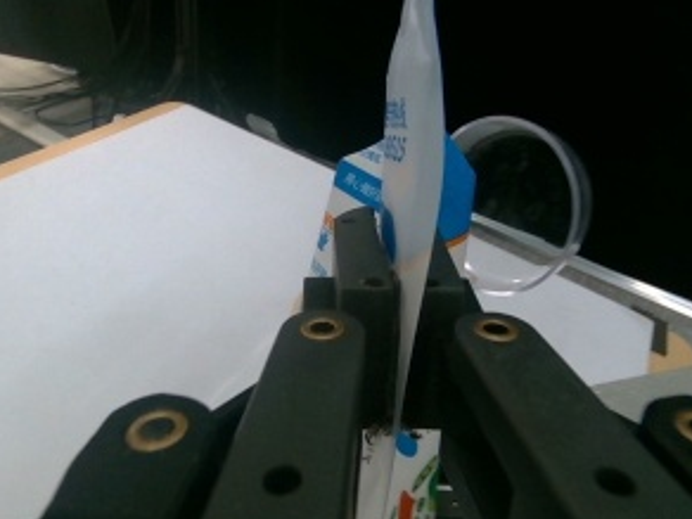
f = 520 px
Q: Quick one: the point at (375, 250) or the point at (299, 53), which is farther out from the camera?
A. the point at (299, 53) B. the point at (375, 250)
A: A
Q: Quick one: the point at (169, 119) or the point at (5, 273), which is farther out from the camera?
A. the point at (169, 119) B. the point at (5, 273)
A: A
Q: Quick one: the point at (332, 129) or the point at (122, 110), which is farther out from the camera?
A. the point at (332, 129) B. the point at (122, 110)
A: B
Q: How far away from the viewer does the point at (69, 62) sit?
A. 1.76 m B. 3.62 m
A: A
